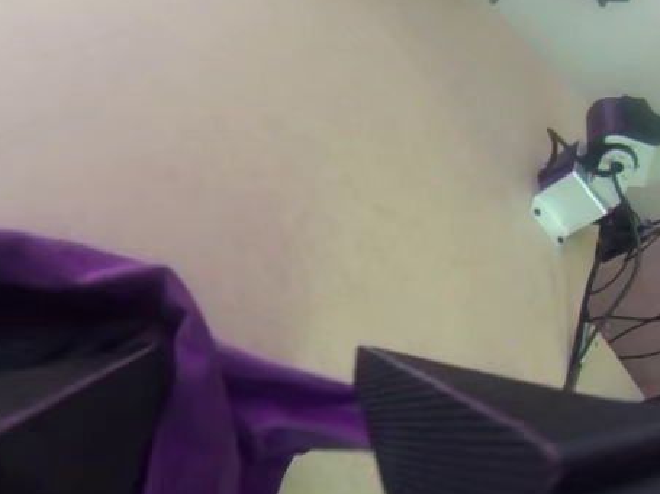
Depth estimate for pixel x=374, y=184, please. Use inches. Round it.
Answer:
15in
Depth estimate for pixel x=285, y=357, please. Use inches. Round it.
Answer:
11in
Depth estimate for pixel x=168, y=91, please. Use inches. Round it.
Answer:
13in
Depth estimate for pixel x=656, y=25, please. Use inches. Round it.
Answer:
26in
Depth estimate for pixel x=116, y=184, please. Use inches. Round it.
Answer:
11in
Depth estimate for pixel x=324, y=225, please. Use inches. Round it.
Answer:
13in
